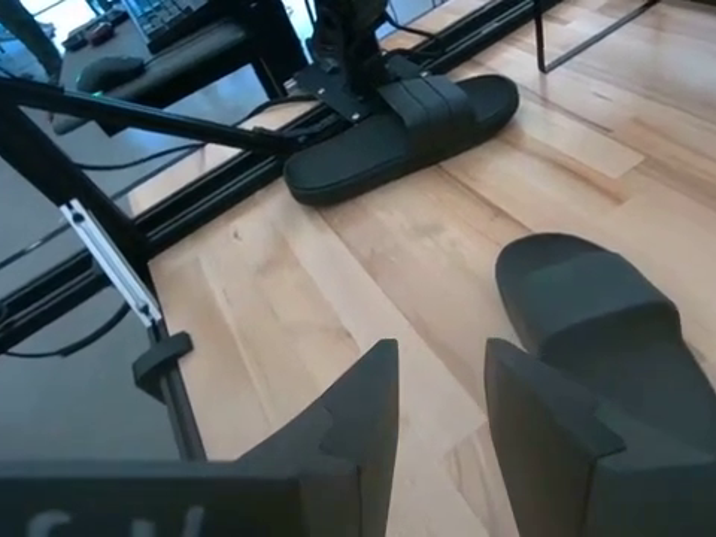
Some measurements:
Pixel (x=640, y=385) vs pixel (x=208, y=167): is the first one nearer the camera? (Y/N)
Y.
What depth would a depth sensor at the camera report for pixel (x=688, y=94)?
Around 18.1 inches.
Check whether the distance from the camera to pixel (x=470, y=378) is below 27 inches. (Y/N)
Y.
Tell me: pixel (x=103, y=308) or pixel (x=443, y=284), which is nearer the camera?
Pixel (x=443, y=284).
Depth estimate for pixel (x=263, y=293), please.
Around 19.7 inches.
